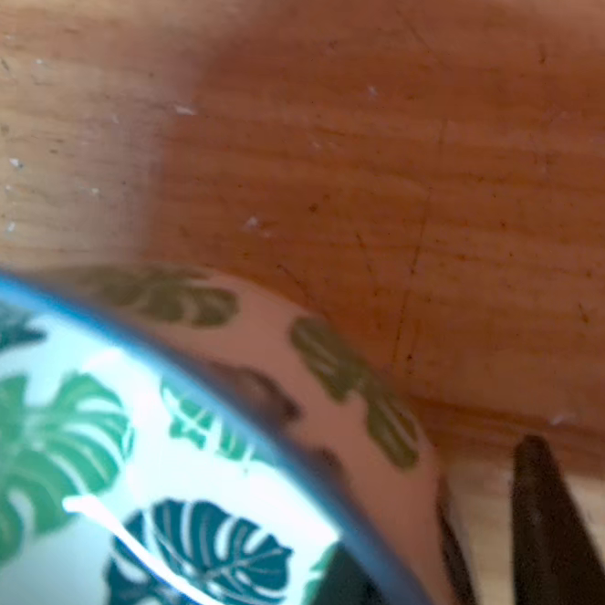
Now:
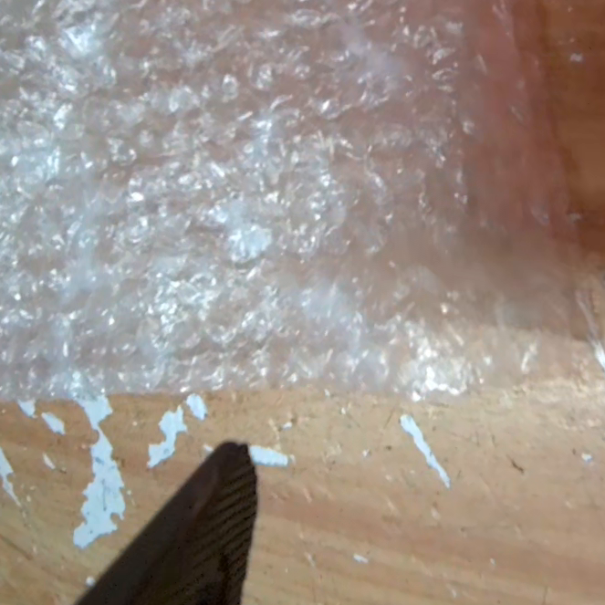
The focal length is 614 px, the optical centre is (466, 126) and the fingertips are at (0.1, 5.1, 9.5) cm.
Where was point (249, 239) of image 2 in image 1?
out of view
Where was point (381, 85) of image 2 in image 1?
out of view
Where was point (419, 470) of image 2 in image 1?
out of view
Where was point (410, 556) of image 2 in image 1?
[256, 97]
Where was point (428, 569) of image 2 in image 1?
[281, 115]
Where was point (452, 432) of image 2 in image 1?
out of view
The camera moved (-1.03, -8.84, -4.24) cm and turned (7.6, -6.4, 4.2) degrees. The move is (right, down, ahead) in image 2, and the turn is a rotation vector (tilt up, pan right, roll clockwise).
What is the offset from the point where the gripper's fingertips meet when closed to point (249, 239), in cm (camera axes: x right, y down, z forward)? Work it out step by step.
Same point in image 1: out of view, so can't triangulate
Depth by eye ≈ 14.9 cm
Right of the camera = (x − centre x) × depth / focal length = (249 − 466) × 14.9 / 614 = -5.3 cm
Down from the camera = (y − centre y) × depth / focal length = (239 − 126) × 14.9 / 614 = 2.7 cm
Offset = (right, down, depth) − fingertips = (-5.3, 2.7, 14.9) − (0.1, 5.1, 9.5) = (-5.4, -2.4, 5.4) cm
Between the fingers? no
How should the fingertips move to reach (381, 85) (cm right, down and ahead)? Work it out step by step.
Same point in image 1: out of view, so can't triangulate
Depth by eye ≈ 13.2 cm
Right of the camera = (x − centre x) × depth / focal length = (381 − 466) × 13.2 / 614 = -1.8 cm
Down from the camera = (y − centre y) × depth / focal length = (85 − 126) × 13.2 / 614 = -0.9 cm
Offset = (right, down, depth) − fingertips = (-1.8, -0.9, 13.2) − (0.1, 5.1, 9.5) = (-1.9, -6.0, 3.7) cm
Between the fingers? no
